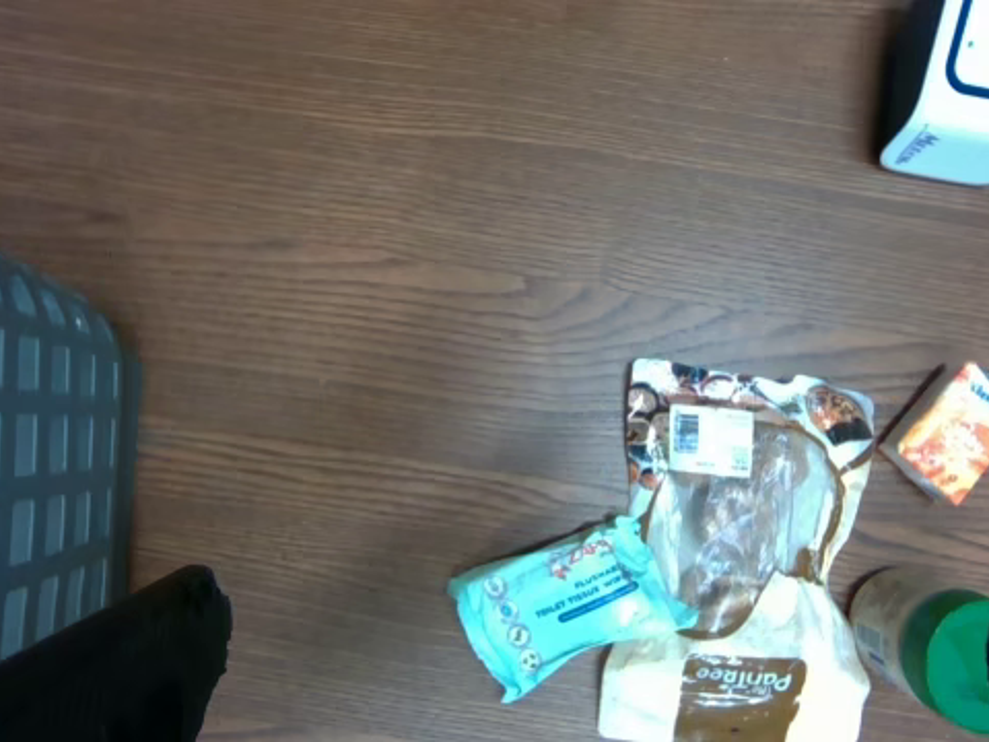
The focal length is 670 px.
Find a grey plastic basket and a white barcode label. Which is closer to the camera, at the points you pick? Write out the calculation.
Grey plastic basket: pixel (23, 380), depth ≈ 28.4 cm
White barcode label: pixel (711, 431), depth ≈ 40.0 cm
Depths: 28.4 < 40.0
Answer: grey plastic basket
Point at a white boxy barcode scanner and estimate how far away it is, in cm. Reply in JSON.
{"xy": [981, 116], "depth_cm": 38.8}
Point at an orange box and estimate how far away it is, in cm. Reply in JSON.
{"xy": [944, 444], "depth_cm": 40.3}
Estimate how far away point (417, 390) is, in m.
0.411
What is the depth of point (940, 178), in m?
0.445
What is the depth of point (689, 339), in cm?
42.7
